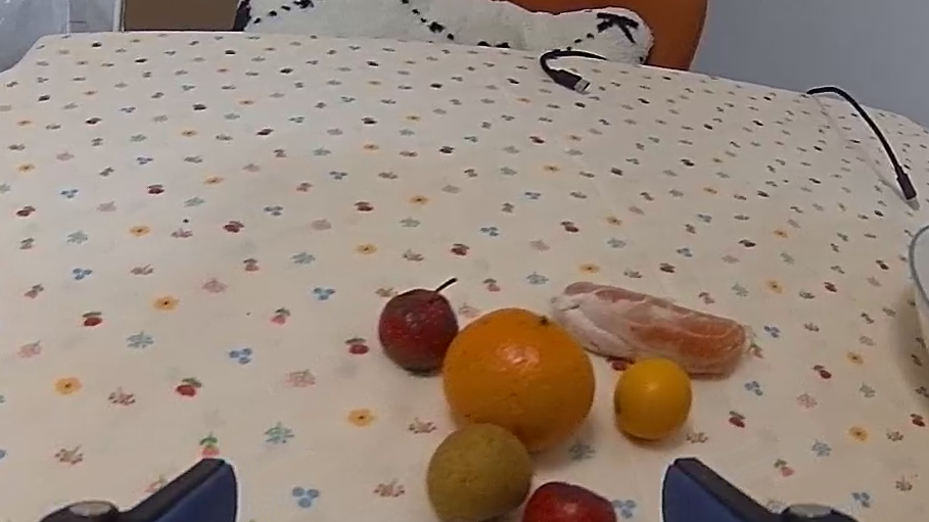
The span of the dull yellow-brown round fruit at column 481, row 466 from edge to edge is 0.03 m.
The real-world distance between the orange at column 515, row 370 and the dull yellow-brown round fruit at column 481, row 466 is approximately 0.03 m.
